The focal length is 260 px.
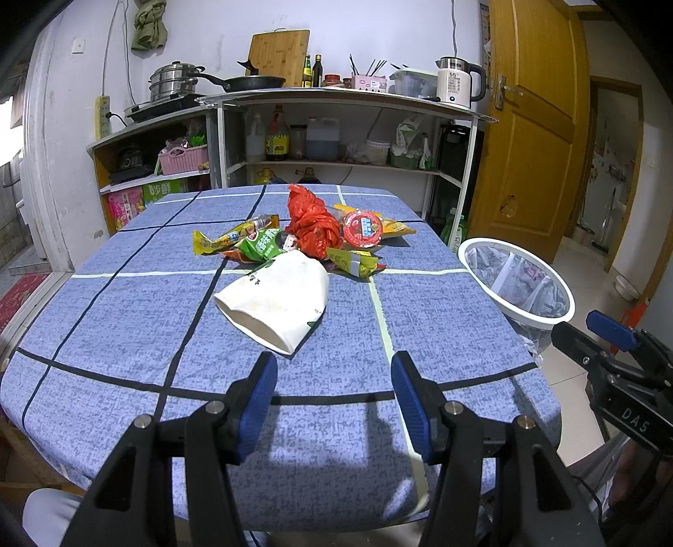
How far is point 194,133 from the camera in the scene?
80.1 centimetres

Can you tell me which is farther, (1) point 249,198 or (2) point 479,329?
(1) point 249,198

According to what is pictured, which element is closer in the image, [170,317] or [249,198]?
[170,317]

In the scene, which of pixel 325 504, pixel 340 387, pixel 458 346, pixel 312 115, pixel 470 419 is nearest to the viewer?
pixel 470 419

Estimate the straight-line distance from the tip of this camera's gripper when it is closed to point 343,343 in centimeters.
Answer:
7.1

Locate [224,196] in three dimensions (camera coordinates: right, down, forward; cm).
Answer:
(-23.8, -20.3, 50.7)

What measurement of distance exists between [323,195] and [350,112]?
944mm

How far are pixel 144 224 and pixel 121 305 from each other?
26.1 centimetres

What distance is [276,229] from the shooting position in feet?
0.95

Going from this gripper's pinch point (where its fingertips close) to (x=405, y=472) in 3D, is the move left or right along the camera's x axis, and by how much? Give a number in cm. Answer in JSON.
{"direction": "right", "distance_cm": 4.2}

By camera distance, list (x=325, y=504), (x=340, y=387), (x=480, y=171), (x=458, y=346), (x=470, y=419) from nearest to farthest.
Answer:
(x=470, y=419) < (x=325, y=504) < (x=340, y=387) < (x=458, y=346) < (x=480, y=171)

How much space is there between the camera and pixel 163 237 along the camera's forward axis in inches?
13.35

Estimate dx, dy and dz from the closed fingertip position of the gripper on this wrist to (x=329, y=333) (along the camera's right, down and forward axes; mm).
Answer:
(-3, 1, 77)

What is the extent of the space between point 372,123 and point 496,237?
0.89 meters

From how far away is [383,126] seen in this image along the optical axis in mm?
1164

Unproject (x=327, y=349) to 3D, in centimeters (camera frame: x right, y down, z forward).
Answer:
(-0.4, 4.6, 19.5)

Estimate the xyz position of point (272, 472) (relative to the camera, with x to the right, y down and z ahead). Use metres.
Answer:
(-0.033, 0.101, 0.114)

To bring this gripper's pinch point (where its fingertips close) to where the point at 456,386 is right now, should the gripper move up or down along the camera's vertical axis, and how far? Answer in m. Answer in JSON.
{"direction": "down", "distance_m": 0.038}

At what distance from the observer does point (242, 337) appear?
19.7 cm

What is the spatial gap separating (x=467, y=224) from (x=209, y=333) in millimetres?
1258

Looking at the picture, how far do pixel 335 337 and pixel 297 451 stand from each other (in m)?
0.10

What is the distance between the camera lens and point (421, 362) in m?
0.19

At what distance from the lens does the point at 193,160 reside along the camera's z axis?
821 mm

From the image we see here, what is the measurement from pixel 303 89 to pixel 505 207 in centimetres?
107.5

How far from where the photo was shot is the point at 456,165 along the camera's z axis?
42.73 inches

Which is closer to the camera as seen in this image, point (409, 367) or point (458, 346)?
point (409, 367)

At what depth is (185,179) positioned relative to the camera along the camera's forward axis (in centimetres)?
93.3
